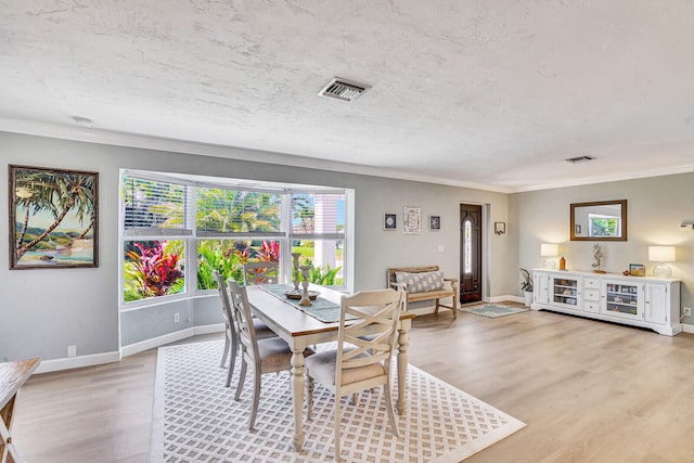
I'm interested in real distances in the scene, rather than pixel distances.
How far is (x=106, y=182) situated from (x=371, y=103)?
9.42 feet

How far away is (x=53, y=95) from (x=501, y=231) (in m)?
7.19

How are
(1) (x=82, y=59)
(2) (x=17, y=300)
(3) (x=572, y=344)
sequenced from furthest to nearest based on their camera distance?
(3) (x=572, y=344) > (2) (x=17, y=300) > (1) (x=82, y=59)

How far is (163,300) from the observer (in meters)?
4.21

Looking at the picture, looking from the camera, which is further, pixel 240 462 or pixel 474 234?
pixel 474 234

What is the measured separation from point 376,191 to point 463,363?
2852mm

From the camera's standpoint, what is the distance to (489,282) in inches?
274

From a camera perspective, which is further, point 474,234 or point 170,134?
point 474,234

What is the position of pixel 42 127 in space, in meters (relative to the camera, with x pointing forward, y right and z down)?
(3.23, -2.88, -0.99)

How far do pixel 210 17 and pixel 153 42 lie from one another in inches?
17.7

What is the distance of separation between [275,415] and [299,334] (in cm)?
88

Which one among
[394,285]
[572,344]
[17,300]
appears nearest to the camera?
[17,300]

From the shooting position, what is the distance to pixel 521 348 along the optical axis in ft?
13.5

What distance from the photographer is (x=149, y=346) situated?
13.1 ft

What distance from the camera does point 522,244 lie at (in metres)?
7.11

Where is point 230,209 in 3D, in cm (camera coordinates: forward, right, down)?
(474, -162, -30)

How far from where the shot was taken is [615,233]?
5684 millimetres

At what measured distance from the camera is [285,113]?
2.94 meters

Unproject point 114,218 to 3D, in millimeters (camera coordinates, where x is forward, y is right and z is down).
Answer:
(3596, -2455, -137)

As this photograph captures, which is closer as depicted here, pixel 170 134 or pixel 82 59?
pixel 82 59

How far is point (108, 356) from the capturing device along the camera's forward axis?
3545 millimetres

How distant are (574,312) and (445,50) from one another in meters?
5.61

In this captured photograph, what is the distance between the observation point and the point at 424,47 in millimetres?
1865
